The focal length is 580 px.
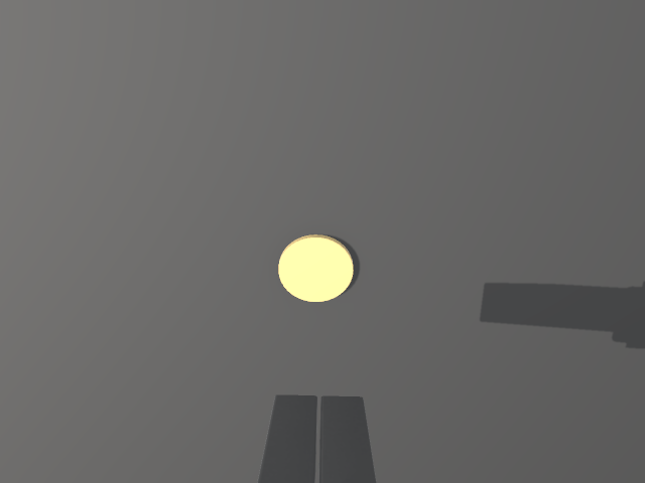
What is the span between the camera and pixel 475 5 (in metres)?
0.129

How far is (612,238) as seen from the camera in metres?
0.156

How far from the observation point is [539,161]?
14.6cm

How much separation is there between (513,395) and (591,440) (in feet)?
0.113

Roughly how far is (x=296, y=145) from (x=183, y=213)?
0.116 feet

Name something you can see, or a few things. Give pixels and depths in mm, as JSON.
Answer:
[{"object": "coin", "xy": [315, 268], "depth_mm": 158}]

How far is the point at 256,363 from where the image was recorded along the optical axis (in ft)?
0.576

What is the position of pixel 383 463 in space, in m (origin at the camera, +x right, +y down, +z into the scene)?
(0.021, 0.075, 0.195)

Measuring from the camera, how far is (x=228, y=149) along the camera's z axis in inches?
5.67

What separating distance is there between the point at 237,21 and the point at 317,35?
0.018m

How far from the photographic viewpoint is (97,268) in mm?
160

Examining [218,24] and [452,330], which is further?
[452,330]

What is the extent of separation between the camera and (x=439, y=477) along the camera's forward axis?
0.199 meters

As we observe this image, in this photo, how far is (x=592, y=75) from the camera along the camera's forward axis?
136 mm

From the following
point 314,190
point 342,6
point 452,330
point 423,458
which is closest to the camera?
point 342,6

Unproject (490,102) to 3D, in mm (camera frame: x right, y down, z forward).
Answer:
(40, -33, 139)

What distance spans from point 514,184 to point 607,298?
0.154ft

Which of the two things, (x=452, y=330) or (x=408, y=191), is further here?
(x=452, y=330)
